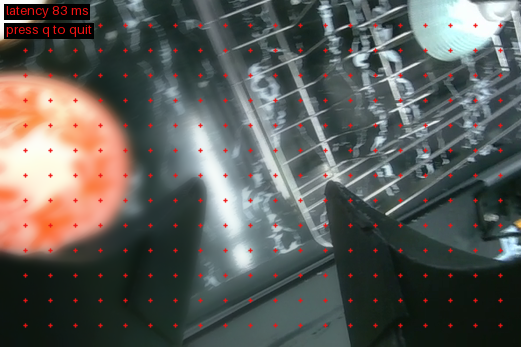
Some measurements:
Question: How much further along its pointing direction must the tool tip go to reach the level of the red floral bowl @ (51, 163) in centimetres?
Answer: 6.2

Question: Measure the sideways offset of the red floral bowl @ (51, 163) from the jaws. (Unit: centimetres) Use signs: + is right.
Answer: -15.7

